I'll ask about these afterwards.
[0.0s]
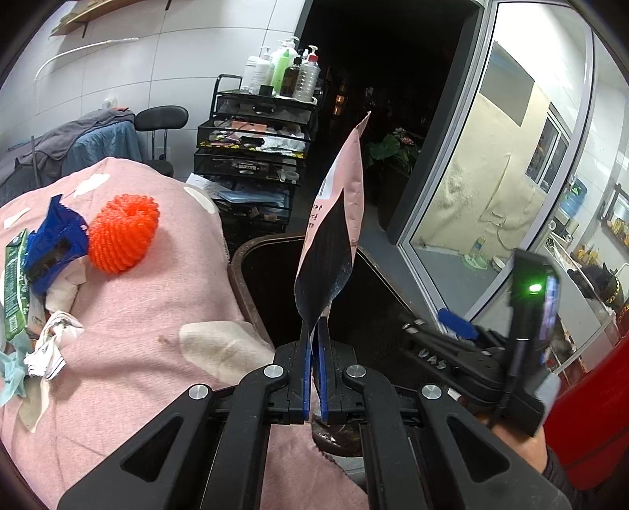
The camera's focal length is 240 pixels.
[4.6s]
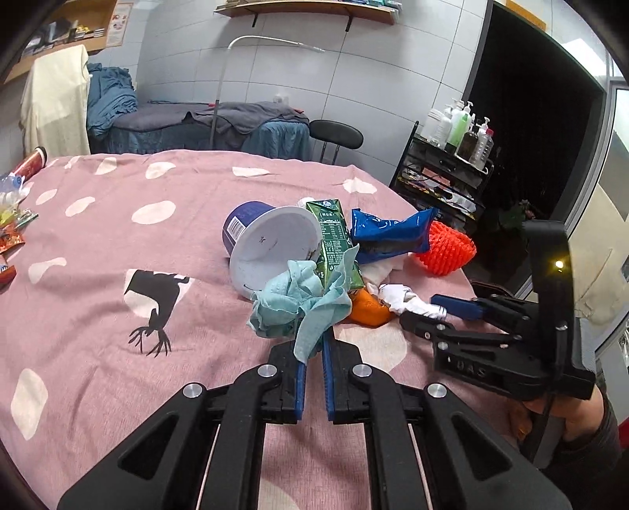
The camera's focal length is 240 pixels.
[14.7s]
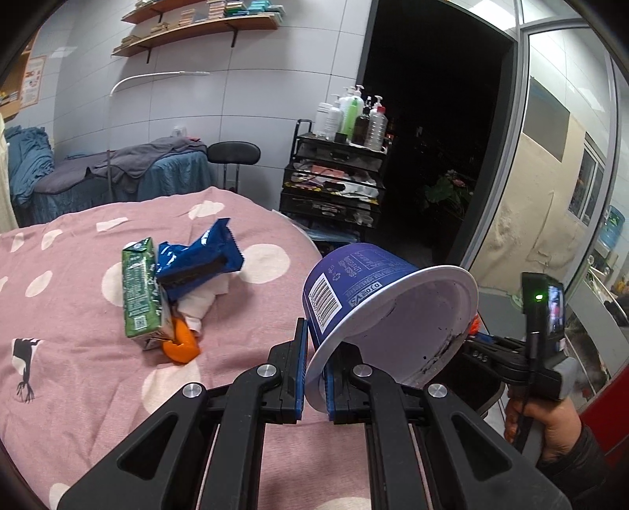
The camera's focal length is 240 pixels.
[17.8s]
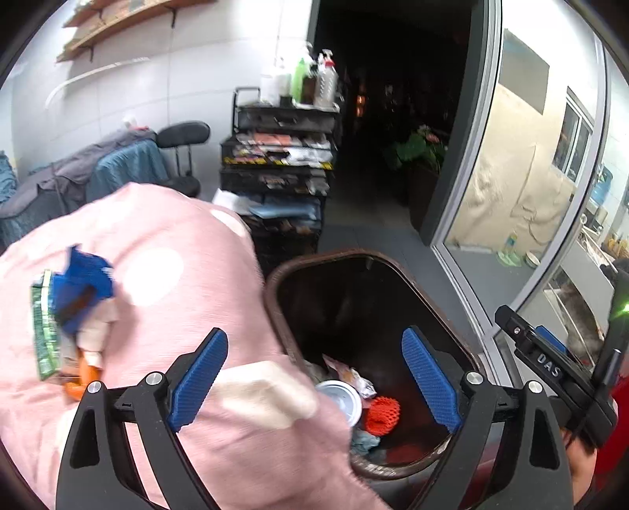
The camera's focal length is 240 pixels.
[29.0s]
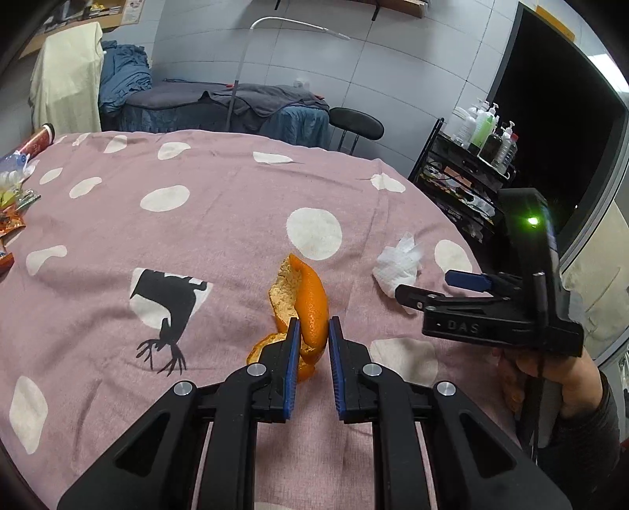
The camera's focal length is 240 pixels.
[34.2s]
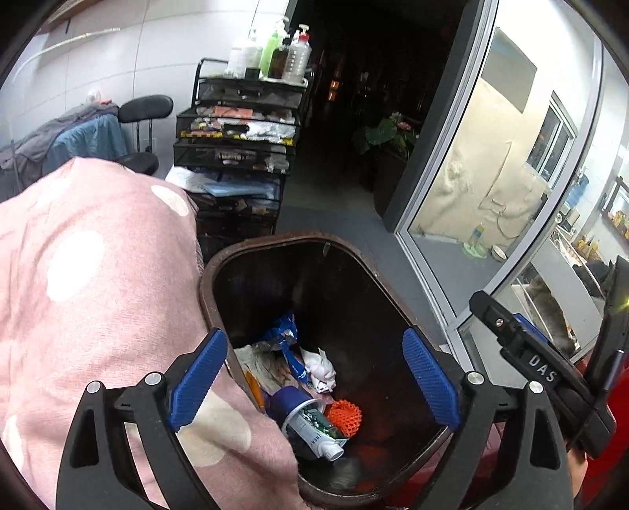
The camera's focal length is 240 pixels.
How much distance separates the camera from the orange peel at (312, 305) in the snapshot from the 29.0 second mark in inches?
5.2
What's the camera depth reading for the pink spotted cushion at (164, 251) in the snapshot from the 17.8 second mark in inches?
8.9
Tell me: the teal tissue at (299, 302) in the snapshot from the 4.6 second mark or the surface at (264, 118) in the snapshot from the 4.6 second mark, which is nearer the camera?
teal tissue at (299, 302) in the snapshot from the 4.6 second mark
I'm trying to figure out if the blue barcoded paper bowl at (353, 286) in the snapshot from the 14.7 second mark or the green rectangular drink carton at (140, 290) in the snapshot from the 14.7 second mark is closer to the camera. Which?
blue barcoded paper bowl
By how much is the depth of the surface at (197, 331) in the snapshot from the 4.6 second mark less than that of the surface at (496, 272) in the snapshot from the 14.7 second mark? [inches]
52.8
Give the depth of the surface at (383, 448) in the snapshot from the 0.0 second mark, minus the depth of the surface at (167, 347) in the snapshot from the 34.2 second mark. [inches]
-3.6
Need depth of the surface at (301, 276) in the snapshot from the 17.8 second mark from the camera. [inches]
13.5
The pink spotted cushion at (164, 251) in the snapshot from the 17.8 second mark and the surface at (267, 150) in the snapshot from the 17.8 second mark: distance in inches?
18.8
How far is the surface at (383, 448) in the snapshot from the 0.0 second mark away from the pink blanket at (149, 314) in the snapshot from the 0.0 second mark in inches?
6.5
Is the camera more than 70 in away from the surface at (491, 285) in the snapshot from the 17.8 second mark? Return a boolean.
false
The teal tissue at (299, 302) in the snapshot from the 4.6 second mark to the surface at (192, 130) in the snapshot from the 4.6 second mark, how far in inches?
41.3
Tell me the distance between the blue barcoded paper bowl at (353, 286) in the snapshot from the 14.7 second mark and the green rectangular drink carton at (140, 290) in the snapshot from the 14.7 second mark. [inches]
8.7
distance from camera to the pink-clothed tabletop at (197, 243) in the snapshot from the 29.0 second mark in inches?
8.4
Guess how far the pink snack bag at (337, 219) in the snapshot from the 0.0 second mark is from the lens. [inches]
3.8
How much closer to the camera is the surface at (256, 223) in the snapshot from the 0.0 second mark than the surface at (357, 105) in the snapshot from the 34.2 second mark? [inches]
75.1
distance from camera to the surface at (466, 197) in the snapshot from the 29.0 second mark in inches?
26.0
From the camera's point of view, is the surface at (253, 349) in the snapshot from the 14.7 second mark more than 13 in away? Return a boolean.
false
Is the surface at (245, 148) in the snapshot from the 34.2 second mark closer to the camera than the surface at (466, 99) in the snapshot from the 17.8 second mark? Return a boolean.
true
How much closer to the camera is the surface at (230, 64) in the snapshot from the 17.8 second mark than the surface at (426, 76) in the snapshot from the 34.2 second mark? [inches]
35.1
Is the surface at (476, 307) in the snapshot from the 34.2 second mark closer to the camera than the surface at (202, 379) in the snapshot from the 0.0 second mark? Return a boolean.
false
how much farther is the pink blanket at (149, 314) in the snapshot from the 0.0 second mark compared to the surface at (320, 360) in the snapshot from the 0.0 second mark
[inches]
2.0
